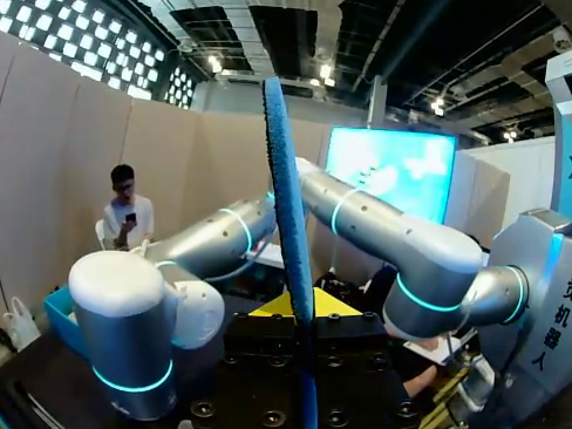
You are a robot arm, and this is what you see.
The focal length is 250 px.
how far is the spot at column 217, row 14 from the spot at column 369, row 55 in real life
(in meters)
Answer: 3.675 m.
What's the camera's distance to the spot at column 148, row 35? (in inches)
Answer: 164.1 in.
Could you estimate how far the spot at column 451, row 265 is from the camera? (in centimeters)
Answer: 27.4 cm.
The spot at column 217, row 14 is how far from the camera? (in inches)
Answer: 157.2 in.
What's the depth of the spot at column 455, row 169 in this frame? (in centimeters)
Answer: 189.5 cm.
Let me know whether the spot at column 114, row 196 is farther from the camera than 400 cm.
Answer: No.
